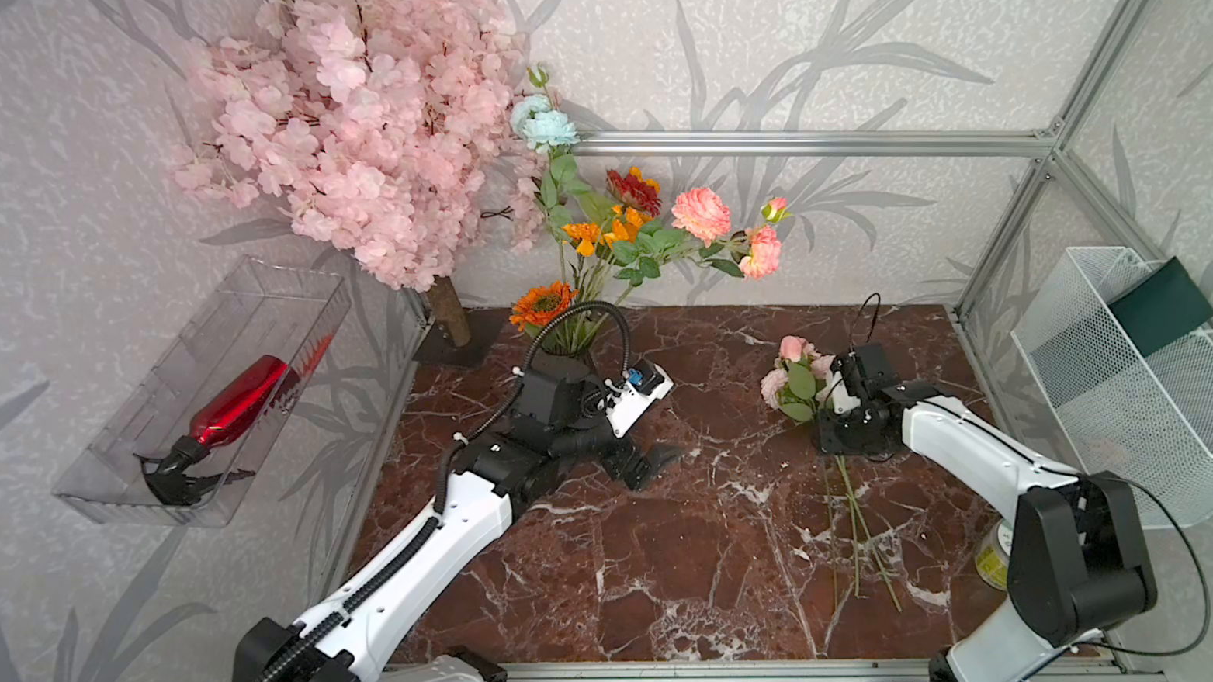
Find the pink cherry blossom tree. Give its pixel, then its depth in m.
(410, 164), 0.809 m
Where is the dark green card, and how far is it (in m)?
(1166, 306), 0.733 m
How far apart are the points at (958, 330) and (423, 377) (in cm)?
112.1
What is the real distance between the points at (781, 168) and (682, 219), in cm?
40.4
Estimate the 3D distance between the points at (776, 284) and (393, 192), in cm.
78.0
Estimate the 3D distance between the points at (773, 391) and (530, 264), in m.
0.564
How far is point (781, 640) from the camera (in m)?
0.816
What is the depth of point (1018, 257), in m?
1.104
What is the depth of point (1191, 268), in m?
0.738
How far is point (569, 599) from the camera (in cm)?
85.1
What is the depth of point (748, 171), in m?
1.032
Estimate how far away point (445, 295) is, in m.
1.061
